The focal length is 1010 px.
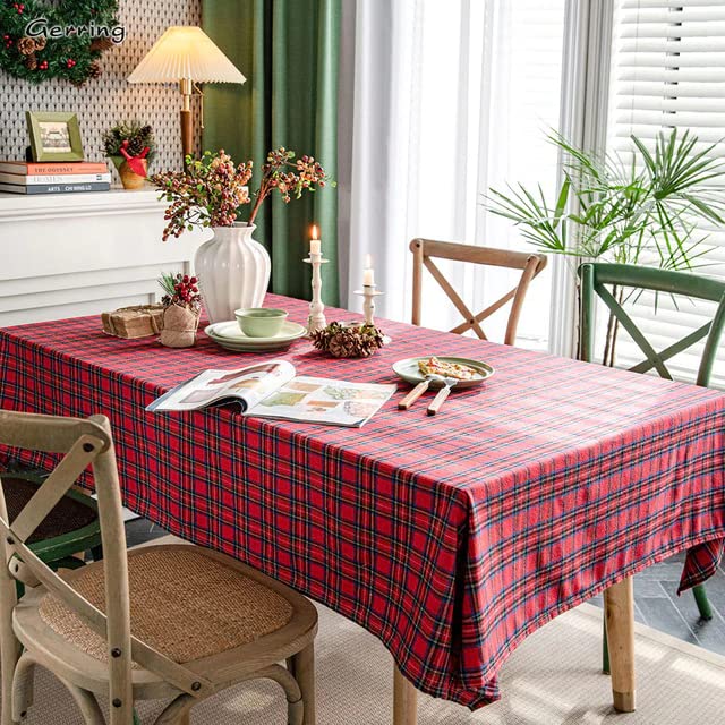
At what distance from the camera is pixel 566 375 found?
7.13ft

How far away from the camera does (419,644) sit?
1.52 m

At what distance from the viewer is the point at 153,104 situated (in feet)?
13.2

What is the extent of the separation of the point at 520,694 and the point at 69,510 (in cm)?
110

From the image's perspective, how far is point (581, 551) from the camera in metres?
1.74

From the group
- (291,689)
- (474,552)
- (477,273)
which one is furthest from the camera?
(477,273)

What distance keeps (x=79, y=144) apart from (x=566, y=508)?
250 cm

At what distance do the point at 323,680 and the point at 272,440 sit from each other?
86cm

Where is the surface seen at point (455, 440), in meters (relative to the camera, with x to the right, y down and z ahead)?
(0.16, 0.13, 1.73)

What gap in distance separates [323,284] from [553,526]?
2.42 metres

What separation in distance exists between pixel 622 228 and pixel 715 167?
0.37 metres

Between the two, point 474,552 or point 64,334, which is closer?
point 474,552

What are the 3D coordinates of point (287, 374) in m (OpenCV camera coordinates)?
(-0.15, 0.02, 2.06)

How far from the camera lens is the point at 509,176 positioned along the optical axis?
356cm

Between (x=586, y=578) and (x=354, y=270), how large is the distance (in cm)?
233

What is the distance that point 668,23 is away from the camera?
123 inches

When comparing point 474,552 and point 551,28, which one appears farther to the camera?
point 551,28

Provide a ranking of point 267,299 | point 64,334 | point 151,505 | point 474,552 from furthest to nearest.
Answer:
point 267,299 → point 64,334 → point 151,505 → point 474,552

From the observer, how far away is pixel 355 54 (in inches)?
147

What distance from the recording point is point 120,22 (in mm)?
3814

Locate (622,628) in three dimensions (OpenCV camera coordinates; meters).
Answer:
(0.56, 0.57, 2.18)

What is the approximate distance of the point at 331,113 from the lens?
12.6ft

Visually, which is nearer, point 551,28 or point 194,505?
point 194,505
